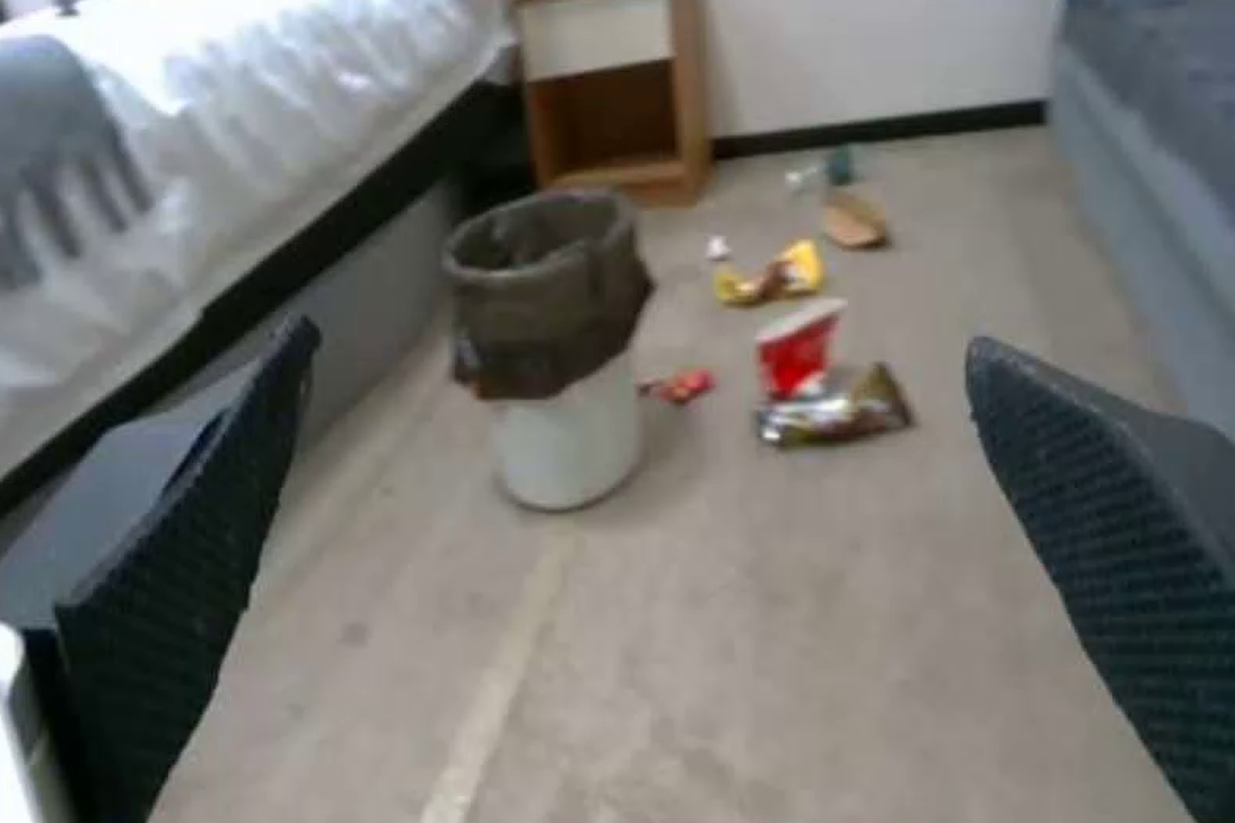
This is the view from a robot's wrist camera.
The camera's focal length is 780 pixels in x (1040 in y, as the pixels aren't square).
Camera-to-trash can at pixel (x=549, y=277) range in inches? A rough figure will do. Answer in JSON. Answer: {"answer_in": 35}
Ignore everything else; how wide is the trash can at pixel (x=549, y=277) in inches? A rough figure will do. Answer in JSON. Answer: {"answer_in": 9}
